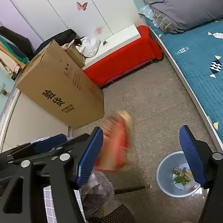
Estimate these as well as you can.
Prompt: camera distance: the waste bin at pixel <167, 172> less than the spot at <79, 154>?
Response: No

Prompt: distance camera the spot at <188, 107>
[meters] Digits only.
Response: 1.00

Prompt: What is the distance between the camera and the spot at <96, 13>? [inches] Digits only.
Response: 50

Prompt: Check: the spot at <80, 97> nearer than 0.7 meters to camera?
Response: No

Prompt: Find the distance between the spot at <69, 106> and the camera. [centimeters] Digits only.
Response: 134

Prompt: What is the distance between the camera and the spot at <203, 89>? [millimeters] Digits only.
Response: 564

